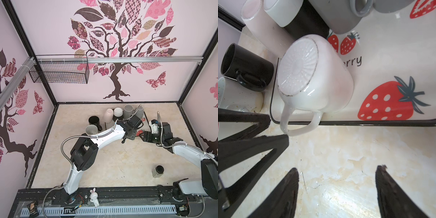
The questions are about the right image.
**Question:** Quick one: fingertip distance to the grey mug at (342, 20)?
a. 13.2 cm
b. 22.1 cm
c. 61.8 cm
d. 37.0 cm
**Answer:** b

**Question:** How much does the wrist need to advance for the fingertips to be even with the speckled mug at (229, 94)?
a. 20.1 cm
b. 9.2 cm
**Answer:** a

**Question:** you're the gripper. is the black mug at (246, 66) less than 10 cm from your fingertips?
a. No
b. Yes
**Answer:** a

